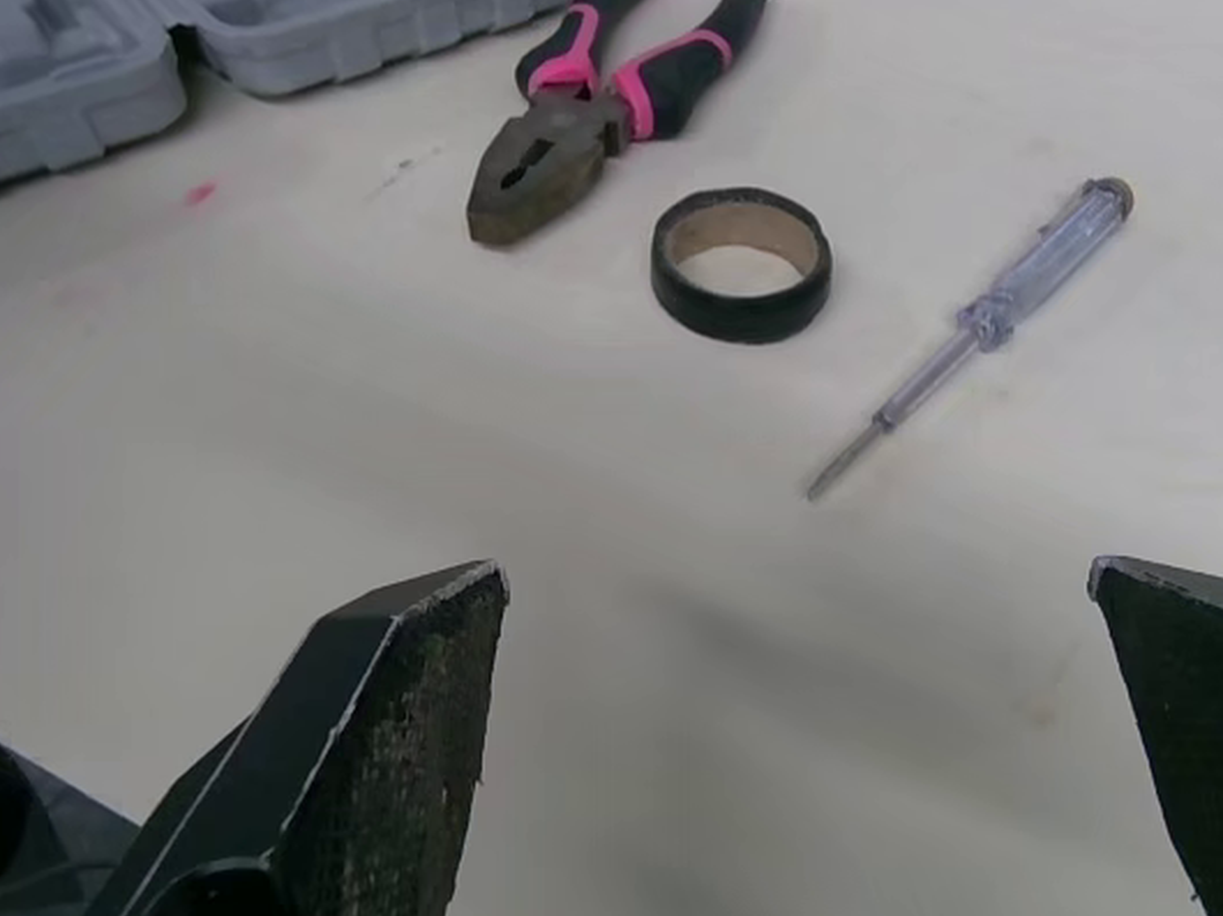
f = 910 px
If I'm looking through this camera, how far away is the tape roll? Approx. 22.2 centimeters.
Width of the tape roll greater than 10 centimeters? No.
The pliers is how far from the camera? Approx. 22.6 centimeters.
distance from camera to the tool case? Approx. 24.0 centimeters.
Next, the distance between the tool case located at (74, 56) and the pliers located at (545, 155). Approx. 13.3 centimeters.
